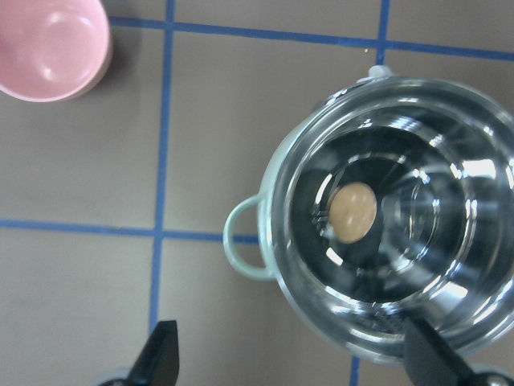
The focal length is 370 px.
Out of the bowl at (56,46) and the lid at (393,196), the TCP is closer to the lid.
